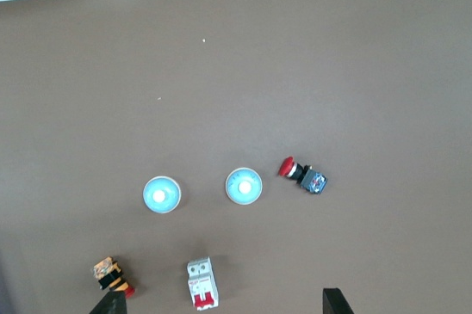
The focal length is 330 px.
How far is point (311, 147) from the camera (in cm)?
59.5
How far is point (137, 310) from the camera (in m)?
0.587
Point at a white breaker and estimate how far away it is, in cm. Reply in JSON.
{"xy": [203, 289], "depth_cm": 52.8}
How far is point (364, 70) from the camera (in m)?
0.596
